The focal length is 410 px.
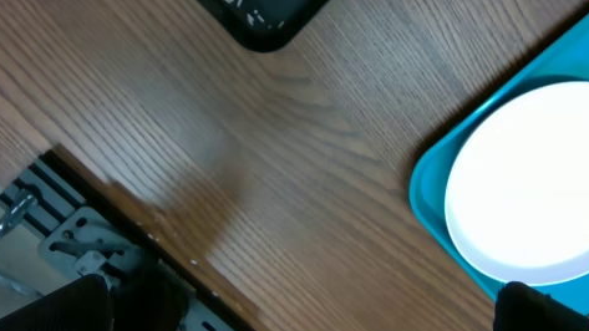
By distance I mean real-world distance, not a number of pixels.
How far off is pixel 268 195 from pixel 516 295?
28.3 cm

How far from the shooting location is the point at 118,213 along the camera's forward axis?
0.368 meters

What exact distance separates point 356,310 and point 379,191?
0.131 metres

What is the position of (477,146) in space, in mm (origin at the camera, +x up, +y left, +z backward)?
(16, -154, -335)

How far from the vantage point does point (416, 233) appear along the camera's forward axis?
37.4 centimetres

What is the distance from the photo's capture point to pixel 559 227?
1.192 feet

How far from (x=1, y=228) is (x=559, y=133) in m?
0.475

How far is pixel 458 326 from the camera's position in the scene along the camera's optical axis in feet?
1.354

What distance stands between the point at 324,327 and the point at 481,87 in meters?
0.274

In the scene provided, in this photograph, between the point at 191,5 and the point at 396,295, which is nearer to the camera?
the point at 191,5

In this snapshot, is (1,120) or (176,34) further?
(1,120)

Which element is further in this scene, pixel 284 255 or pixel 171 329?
pixel 284 255

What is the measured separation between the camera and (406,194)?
361 mm

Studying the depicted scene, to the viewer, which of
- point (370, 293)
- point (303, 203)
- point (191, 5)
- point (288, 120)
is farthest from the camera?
point (370, 293)

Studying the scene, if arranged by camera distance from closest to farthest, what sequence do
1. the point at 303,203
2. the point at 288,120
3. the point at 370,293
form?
the point at 288,120 → the point at 303,203 → the point at 370,293

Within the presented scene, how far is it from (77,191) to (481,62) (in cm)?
34.9

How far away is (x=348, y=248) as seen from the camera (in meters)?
0.380

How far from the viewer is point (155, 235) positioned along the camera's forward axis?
376 millimetres

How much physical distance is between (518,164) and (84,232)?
0.374 meters

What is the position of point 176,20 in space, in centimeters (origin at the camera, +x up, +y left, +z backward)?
(11.1, 9.1, -31.0)

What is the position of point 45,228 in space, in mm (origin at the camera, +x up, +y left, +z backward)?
(-53, 209, -344)

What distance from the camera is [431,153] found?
13.11 inches

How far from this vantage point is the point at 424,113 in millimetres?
334
